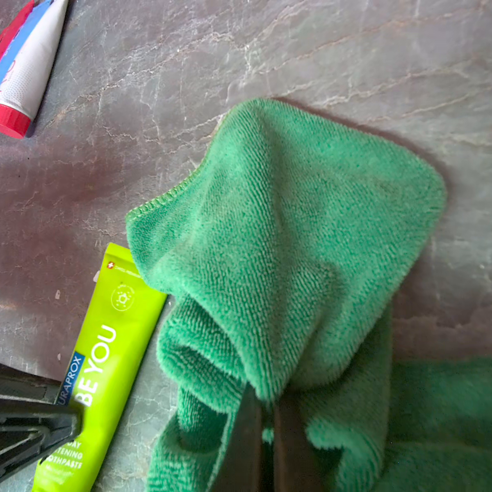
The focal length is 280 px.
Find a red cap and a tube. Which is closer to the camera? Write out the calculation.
Red cap: pixel (7, 120), depth ≈ 26.2 cm
Tube: pixel (125, 308), depth ≈ 15.8 cm
Compare the depths: 15.8 < 26.2
Closer: tube
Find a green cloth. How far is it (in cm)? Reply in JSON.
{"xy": [281, 244], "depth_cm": 10.9}
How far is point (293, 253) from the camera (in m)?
0.108
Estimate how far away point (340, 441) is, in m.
0.084
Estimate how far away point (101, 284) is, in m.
0.160
